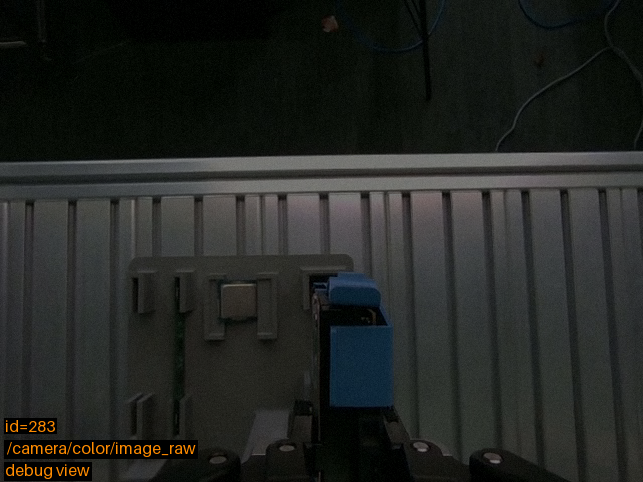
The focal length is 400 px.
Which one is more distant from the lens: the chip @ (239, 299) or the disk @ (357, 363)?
the chip
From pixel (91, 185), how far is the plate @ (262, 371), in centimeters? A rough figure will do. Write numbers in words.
twenty-four centimetres
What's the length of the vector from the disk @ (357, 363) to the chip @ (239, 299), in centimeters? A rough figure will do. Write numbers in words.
twenty-four centimetres
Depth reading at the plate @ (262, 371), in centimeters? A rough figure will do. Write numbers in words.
thirty-six centimetres
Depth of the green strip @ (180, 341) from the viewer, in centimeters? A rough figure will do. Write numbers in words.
thirty-five centimetres
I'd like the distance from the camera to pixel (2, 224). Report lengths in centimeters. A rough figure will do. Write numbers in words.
thirty-six centimetres
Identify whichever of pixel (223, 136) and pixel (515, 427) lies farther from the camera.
pixel (223, 136)
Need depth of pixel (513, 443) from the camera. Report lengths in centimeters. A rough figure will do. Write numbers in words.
thirty-seven centimetres
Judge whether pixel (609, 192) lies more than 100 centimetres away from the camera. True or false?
false
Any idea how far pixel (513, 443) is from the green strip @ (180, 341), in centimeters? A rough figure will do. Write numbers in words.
thirty-two centimetres
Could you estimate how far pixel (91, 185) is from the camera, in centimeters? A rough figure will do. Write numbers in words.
thirty-seven centimetres
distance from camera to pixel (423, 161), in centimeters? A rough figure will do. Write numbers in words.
thirty-nine centimetres
